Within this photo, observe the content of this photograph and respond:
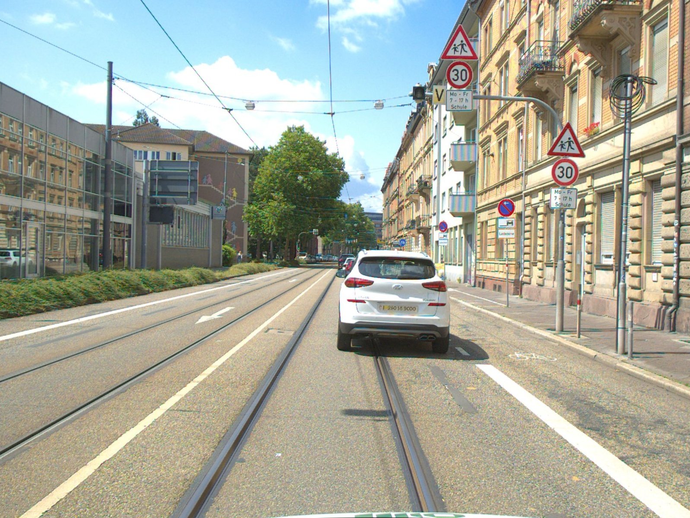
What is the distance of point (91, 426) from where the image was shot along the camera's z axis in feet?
20.6

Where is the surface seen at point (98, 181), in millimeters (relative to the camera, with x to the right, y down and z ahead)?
(-12627, -3783, 36225)

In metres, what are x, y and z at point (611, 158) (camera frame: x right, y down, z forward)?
(7.20, -2.58, 18.53)

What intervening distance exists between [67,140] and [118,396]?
89.1ft

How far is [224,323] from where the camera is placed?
1584 cm

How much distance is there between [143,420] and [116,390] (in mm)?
1679

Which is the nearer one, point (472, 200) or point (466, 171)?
point (472, 200)

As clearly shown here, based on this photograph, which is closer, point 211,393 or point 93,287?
point 211,393

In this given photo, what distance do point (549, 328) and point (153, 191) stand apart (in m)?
33.1

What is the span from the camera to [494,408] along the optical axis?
7.47 metres

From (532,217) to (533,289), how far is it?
108 inches

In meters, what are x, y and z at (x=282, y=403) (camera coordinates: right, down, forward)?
(-0.67, 1.46, 7.44)

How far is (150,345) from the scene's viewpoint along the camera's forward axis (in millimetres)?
11781

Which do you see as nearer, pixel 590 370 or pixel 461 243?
pixel 590 370

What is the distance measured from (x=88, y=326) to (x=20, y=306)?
2.66m

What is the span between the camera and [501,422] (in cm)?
685

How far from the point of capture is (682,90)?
14874 mm

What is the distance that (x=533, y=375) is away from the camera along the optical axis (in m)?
9.78

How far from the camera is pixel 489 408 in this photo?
24.4 ft

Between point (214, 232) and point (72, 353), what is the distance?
58188mm

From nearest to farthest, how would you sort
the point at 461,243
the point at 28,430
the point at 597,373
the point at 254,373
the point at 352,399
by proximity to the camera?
the point at 28,430 → the point at 352,399 → the point at 254,373 → the point at 597,373 → the point at 461,243

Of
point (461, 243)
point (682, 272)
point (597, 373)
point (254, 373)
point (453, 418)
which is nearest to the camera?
point (453, 418)

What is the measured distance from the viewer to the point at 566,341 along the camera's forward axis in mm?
13560
